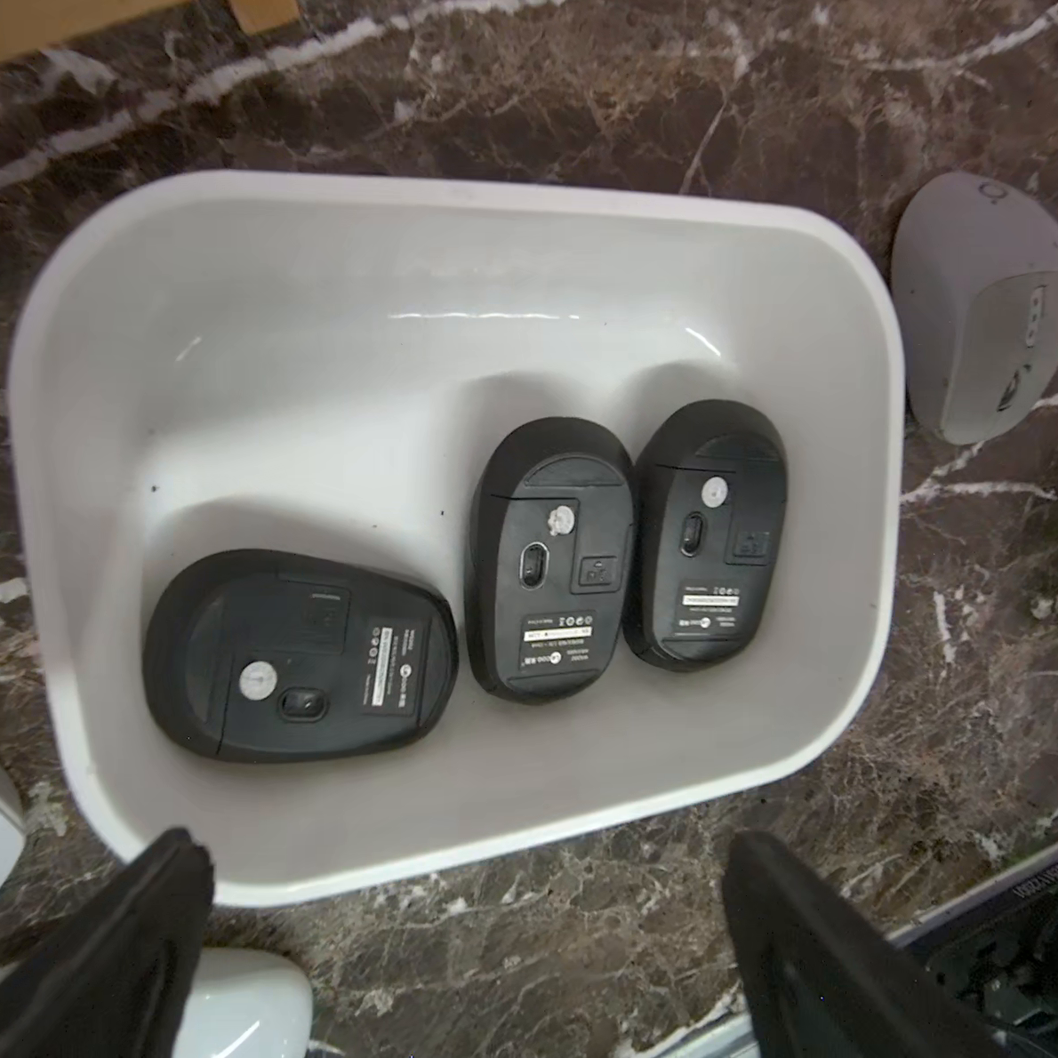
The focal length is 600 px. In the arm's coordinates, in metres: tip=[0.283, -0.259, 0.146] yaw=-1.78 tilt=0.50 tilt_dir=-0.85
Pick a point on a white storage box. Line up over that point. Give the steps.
White storage box: at (280, 340)
Spot straight below the gripper: (371, 673)
Gap right in the image ≈ -0.025 m
Gap up in the image ≈ 0.098 m
Image right, in the arm's axes = (cos(yaw), sin(yaw)) = (cos(-1.78), sin(-1.78)) = (-0.208, -0.978)
Image up, in the arm's axes = (-sin(yaw), cos(yaw)) = (0.978, -0.208)
Move = gap right * image right + gap up * image up = -0.025 * (-0.208, -0.978) + 0.098 * (0.978, -0.208) = (0.101, 0.004) m
Target = tip + move = (0.283, -0.259) + (0.101, 0.004) = (0.384, -0.255) m
Distance to move = sqrt(0.101^2 + 0.004^2) = 0.101 m
Lined up to begin with (within 0.02 m)? 0.101 >= 0.02, so no
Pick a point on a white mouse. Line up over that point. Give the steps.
White mouse: at (981, 305)
Spot straight below the gripper: (371, 673)
Gap right in the image ≈ 0.239 m
Gap up in the image ≈ 0.120 m
Image right, in the arm's axes = (cos(yaw), sin(yaw)) = (cos(-1.78), sin(-1.78)) = (-0.208, -0.978)
Image up, in the arm's axes = (-sin(yaw), cos(yaw)) = (0.978, -0.208)
Move = gap right * image right + gap up * image up = 0.239 * (-0.208, -0.978) + 0.120 * (0.978, -0.208) = (0.068, -0.259) m
Target = tip + move = (0.283, -0.259) + (0.068, -0.259) = (0.351, -0.518) m
Distance to move = sqrt(0.068^2 + (-0.259)^2) = 0.268 m
Lined up to begin with (within 0.02 m)? 0.268 >= 0.02, so no
